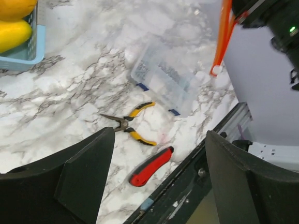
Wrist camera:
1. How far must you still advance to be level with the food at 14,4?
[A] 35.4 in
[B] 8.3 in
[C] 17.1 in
B
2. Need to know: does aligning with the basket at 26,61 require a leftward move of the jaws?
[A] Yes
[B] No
A
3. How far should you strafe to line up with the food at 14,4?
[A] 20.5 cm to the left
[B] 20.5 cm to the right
A
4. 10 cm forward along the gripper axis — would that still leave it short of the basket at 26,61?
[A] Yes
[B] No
A
